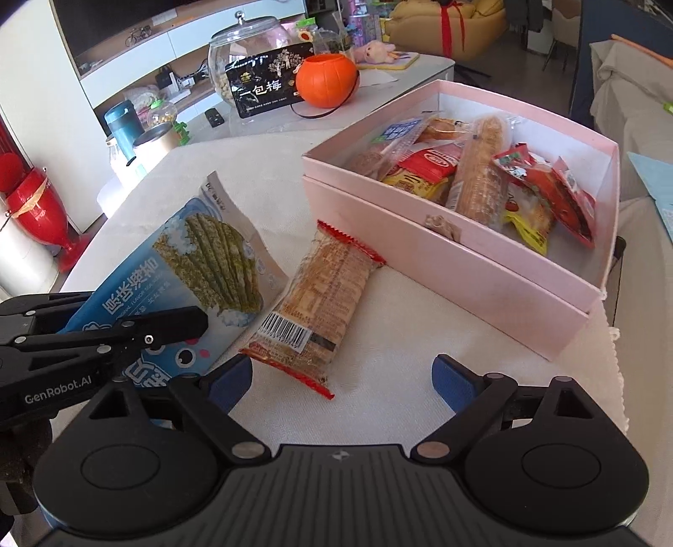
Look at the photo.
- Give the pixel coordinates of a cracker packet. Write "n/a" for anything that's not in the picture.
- <319, 294>
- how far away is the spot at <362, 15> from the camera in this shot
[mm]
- 2263 mm.
